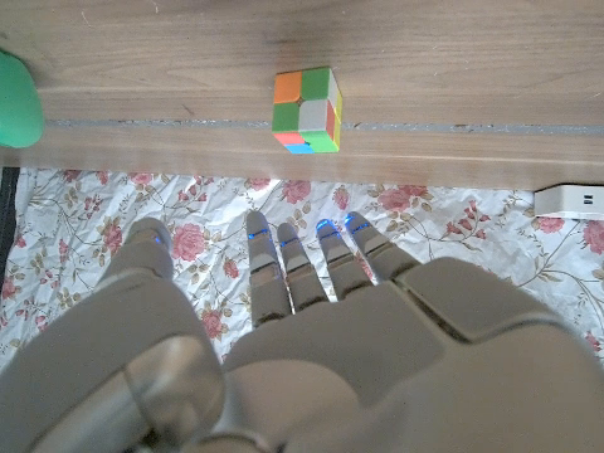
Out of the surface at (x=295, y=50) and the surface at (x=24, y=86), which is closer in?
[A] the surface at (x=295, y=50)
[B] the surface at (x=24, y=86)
A
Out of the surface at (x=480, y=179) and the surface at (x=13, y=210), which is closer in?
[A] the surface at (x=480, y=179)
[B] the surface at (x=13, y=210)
A
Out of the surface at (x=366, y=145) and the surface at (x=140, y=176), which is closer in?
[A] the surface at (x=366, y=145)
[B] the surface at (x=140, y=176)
A
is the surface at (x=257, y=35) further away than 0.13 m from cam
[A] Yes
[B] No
A
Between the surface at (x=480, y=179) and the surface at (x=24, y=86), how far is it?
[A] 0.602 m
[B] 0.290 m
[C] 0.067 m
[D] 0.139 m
A
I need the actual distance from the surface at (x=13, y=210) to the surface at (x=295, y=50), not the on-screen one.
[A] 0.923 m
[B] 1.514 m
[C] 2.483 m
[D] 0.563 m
A
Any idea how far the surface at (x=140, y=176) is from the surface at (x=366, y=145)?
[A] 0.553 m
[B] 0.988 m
A
